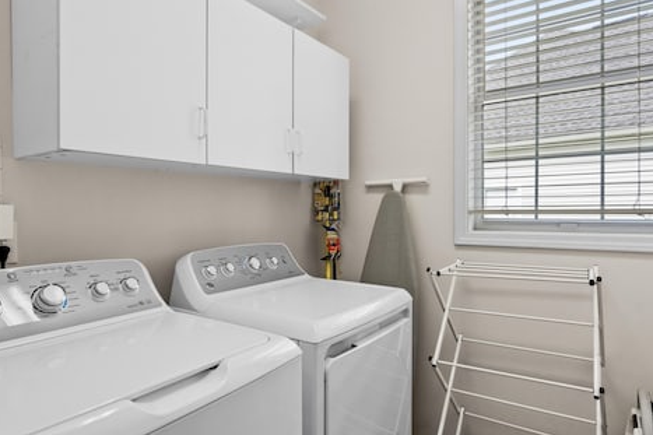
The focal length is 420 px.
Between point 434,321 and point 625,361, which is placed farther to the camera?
point 434,321

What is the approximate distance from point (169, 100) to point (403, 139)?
1230 millimetres

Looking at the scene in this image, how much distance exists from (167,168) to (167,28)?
524 mm

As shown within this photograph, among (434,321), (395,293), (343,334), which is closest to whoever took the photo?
(343,334)

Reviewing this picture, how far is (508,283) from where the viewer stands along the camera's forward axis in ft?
6.19

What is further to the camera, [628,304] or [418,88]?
[418,88]

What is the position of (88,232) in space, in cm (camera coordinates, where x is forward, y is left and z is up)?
(145, 82, -5)

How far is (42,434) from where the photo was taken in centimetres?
63

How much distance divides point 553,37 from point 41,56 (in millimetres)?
1913

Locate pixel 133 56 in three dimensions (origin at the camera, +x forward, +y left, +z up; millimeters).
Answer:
(1212, 561, 468)

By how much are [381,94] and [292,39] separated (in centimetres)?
63

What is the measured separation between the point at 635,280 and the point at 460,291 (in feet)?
2.19

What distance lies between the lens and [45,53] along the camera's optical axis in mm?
1111

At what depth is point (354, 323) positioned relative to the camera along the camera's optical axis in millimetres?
1334

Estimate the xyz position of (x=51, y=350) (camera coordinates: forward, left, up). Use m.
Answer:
(0.98, 0.64, -0.31)

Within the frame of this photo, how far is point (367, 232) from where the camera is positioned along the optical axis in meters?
2.30

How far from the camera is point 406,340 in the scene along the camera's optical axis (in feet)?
5.36

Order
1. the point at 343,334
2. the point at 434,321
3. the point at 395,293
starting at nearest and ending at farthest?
the point at 343,334 → the point at 395,293 → the point at 434,321

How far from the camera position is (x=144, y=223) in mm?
1618

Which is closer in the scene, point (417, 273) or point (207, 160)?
point (207, 160)

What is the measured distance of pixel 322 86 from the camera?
6.44ft

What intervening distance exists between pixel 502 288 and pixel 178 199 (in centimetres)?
146

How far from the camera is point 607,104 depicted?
5.63 ft
